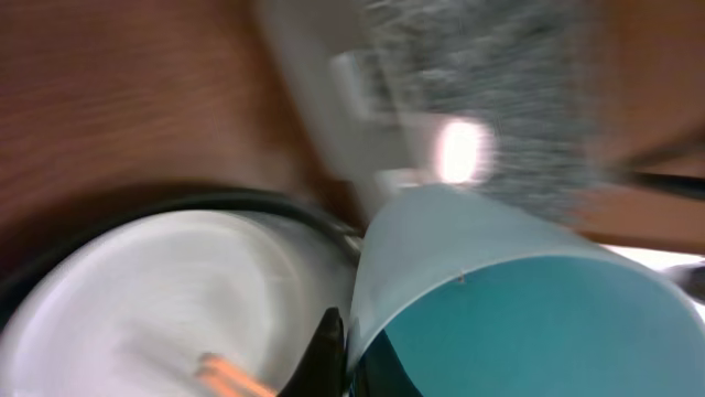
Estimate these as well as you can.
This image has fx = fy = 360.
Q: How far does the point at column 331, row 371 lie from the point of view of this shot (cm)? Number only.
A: 6.2
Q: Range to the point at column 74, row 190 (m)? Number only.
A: 0.208
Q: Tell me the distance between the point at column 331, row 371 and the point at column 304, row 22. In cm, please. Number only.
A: 25.4
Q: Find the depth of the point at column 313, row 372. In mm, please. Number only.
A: 62
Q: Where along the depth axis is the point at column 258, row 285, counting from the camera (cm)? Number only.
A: 28.0
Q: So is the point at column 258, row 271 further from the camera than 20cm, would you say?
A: Yes
